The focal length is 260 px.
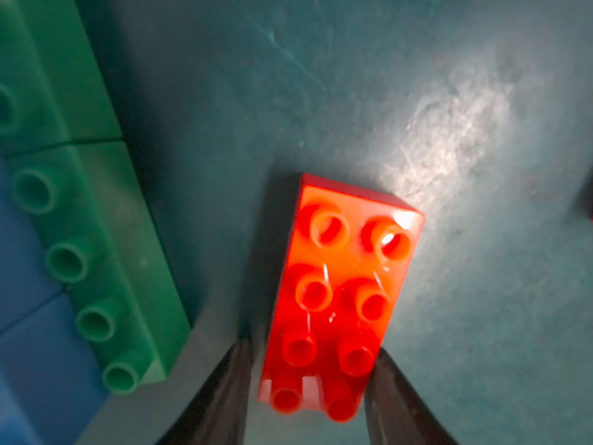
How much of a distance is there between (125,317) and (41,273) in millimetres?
21

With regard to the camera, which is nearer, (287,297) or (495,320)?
(287,297)

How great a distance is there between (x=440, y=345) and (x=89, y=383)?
4.45 inches

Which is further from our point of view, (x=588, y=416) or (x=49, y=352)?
(x=588, y=416)

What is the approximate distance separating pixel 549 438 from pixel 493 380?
0.045 meters

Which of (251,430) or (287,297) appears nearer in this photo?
(287,297)

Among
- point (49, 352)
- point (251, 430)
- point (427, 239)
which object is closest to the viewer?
point (49, 352)

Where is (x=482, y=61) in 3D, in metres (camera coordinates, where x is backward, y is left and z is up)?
(-0.070, -0.053, 0.043)

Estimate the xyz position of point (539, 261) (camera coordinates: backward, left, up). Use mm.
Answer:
(-88, -86, -13)

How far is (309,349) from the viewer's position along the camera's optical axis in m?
0.077

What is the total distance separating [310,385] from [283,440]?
46 millimetres

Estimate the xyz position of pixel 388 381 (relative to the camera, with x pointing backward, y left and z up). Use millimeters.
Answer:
(-73, -26, -41)

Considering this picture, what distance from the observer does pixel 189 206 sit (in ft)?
0.271

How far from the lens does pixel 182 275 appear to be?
0.089 metres

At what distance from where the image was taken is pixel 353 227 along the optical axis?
6.9 centimetres

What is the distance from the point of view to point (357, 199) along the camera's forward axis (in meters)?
0.067

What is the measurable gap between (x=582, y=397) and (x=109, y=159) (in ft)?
0.635

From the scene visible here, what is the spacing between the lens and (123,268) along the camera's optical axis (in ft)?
0.234

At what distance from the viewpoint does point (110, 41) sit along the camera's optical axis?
0.070 meters

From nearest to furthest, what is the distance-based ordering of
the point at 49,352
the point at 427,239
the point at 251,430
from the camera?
the point at 49,352 < the point at 427,239 < the point at 251,430

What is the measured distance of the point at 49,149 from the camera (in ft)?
0.202

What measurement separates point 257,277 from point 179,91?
0.057 meters

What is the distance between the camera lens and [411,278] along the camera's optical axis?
0.294 feet
